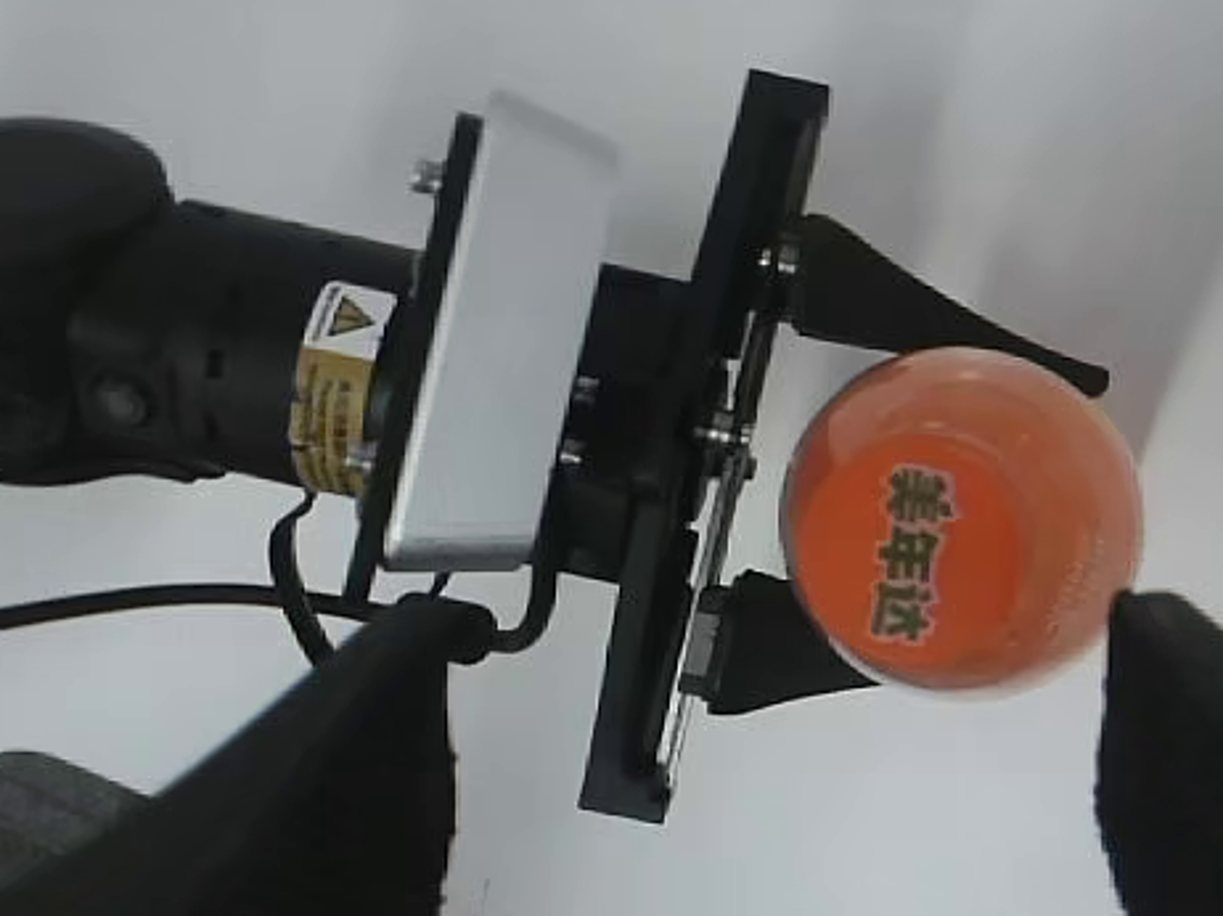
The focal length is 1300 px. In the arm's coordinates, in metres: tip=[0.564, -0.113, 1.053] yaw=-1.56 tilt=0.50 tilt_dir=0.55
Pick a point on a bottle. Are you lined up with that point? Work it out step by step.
Bottle: at (959, 501)
Where the gripper would land: (872, 624)
Gap right in the picture ≈ 0.011 m
Gap up in the picture ≈ 0.016 m
Picture right, in the arm's axes = (cos(yaw), sin(yaw)) = (cos(-1.56), sin(-1.56)) = (0.011, -1.000)
Picture up, in the arm's axes = (-sin(yaw), cos(yaw)) = (1.000, 0.011)
Move = gap right × picture right + gap up × picture up = 0.011 × (0.011, -1.000) + 0.016 × (1.000, 0.011) = (0.016, -0.011) m
Target = tip + move = (0.564, -0.113) + (0.016, -0.011) = (0.580, -0.124) m
Length of the move = √(0.016² + (-0.011)²) = 0.019 m
Lined up (within 0.02 m)? 0.019 < 0.02, so yes
